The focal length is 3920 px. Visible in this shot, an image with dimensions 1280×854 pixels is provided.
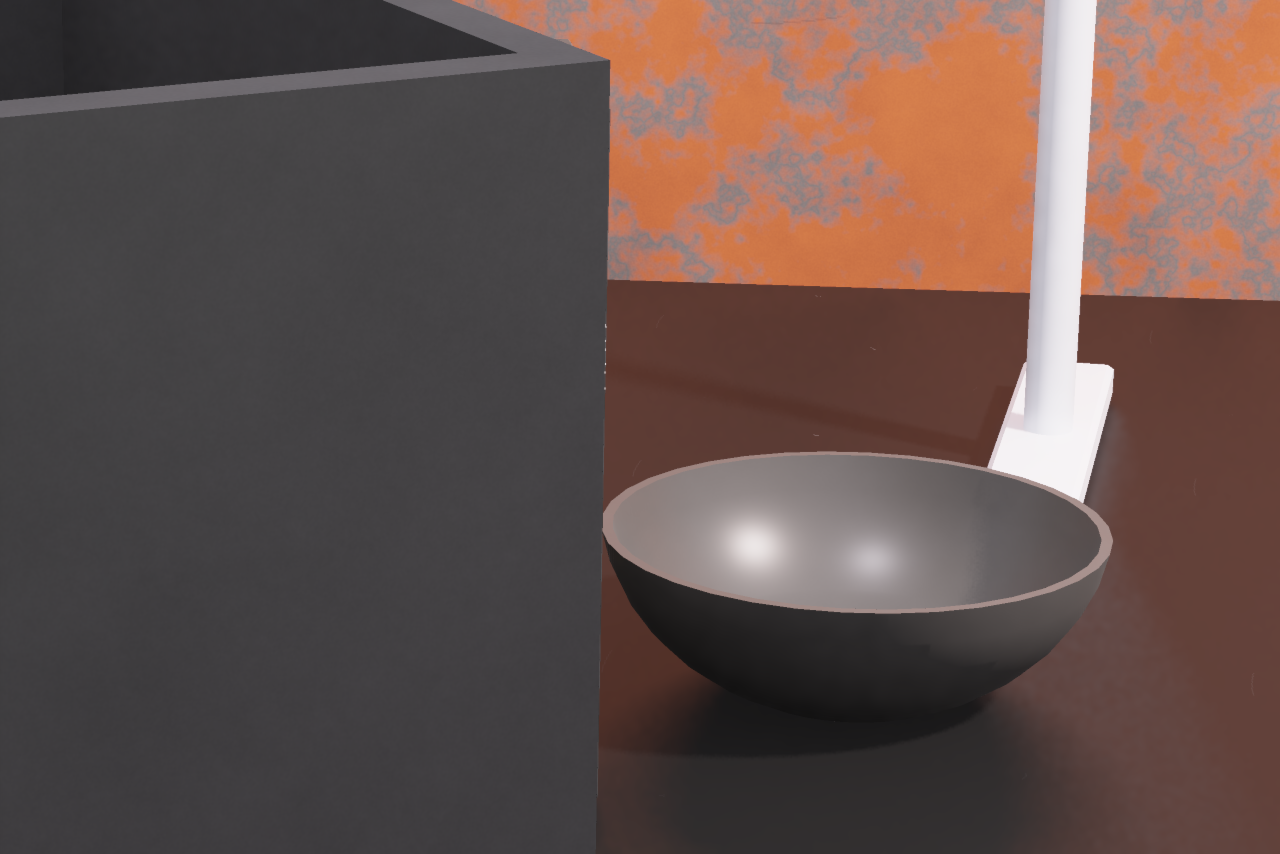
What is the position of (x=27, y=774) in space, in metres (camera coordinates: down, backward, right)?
(0.064, -0.719, -0.112)

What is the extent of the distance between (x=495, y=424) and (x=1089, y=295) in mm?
719

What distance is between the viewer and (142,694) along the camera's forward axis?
72.6cm

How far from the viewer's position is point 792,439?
4.132ft

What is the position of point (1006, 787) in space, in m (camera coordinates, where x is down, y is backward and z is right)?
(0.090, -0.979, 0.092)

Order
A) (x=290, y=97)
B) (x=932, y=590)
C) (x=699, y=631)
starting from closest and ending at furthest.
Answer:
(x=290, y=97) < (x=699, y=631) < (x=932, y=590)

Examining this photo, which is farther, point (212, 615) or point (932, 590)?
point (932, 590)

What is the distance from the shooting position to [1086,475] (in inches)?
47.32

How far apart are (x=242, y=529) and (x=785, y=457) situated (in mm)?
385

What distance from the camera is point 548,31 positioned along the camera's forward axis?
1421 mm

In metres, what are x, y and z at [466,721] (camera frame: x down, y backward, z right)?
(0.057, -0.764, -0.034)

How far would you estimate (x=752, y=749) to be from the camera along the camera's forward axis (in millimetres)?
1000

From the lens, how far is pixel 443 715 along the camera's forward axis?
2.495 ft

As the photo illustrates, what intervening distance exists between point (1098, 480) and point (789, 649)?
0.268m

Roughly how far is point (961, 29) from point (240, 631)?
730mm

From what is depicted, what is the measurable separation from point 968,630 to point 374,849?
25.8 centimetres

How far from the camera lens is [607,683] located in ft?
3.424

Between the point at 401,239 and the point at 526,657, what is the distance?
0.091 m

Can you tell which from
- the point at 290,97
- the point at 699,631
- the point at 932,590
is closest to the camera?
the point at 290,97

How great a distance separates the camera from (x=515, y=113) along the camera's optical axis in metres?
0.733

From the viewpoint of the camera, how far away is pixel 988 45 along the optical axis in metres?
1.415

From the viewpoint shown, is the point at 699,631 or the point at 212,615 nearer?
the point at 212,615
